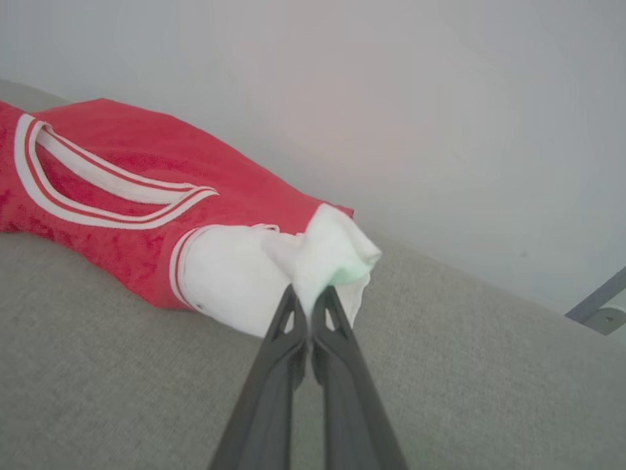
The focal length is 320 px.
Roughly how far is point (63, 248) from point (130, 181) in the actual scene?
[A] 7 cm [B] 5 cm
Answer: A
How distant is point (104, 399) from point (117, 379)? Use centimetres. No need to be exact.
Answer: 1 cm
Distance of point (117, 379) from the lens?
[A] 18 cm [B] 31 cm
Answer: A
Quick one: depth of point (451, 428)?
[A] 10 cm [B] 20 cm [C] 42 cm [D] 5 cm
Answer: B
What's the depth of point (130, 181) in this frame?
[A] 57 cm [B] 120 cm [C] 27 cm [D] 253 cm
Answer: C
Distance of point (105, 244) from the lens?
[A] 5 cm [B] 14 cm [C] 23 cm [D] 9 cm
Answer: C
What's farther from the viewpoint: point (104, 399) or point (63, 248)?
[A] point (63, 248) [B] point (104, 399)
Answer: A
